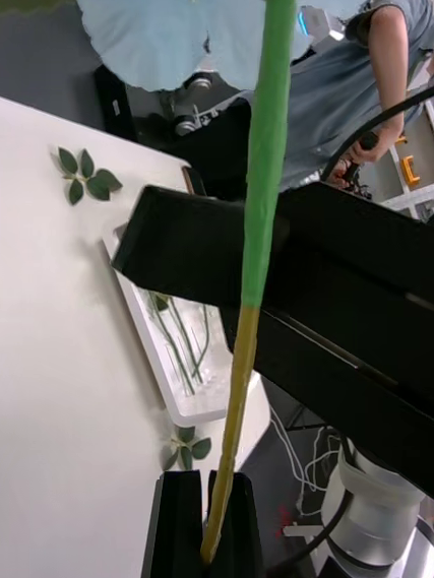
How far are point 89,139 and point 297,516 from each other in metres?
2.921

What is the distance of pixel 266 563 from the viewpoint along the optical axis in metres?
2.284

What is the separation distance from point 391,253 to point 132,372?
0.583 meters

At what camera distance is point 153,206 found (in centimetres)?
8.9

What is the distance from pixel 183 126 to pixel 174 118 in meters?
0.096

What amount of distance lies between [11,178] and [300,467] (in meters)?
3.064

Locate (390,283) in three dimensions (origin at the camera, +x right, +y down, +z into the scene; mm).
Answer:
(43, -1, 100)

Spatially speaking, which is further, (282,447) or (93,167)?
(282,447)

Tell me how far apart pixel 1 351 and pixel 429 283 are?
0.469m

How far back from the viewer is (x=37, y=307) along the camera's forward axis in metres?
0.509

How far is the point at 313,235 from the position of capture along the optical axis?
0.108 m

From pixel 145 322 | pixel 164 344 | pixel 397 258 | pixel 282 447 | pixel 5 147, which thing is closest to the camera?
pixel 397 258

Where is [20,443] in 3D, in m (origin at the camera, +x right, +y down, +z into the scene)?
(-0.220, 0.174, 0.440)

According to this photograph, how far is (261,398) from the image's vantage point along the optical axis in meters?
1.048

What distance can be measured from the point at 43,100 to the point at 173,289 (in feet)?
6.557

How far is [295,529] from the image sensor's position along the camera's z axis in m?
2.533

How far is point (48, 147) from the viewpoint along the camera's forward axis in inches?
24.00

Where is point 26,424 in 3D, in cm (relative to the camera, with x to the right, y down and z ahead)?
(-21.9, 15.6, 45.2)

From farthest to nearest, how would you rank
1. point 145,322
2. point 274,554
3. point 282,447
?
point 282,447 > point 274,554 > point 145,322

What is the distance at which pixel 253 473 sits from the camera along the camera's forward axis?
8.067 feet

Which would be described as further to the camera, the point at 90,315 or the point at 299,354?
the point at 90,315

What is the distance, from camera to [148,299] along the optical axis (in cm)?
70.8
